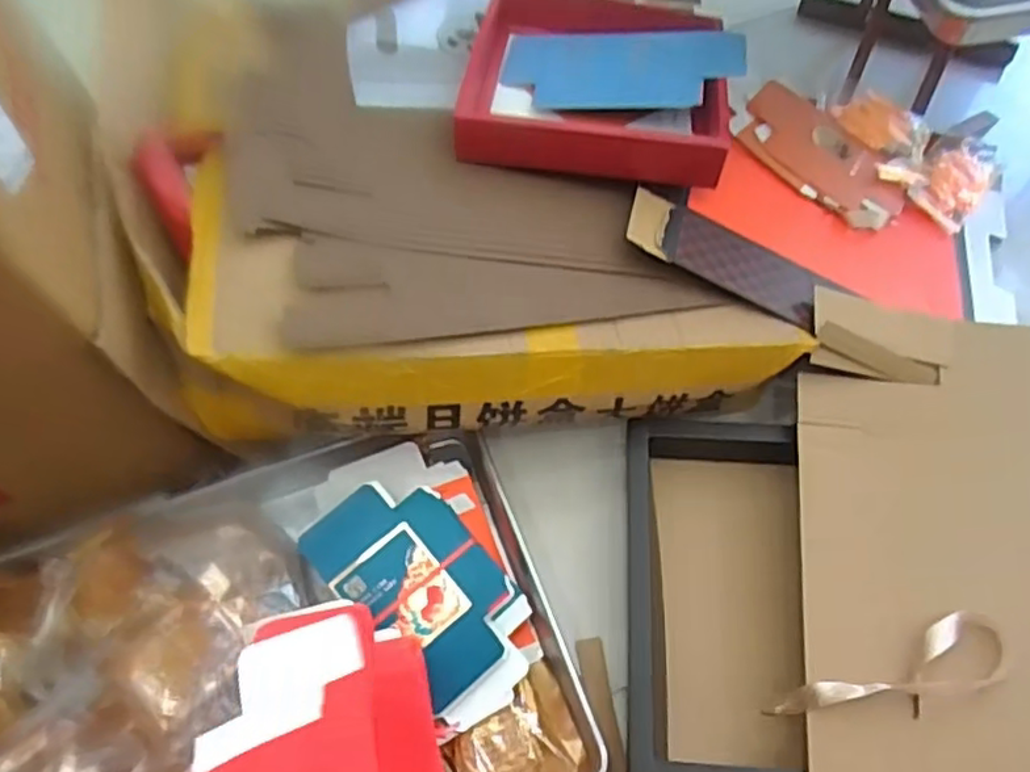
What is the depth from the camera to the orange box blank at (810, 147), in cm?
97.9
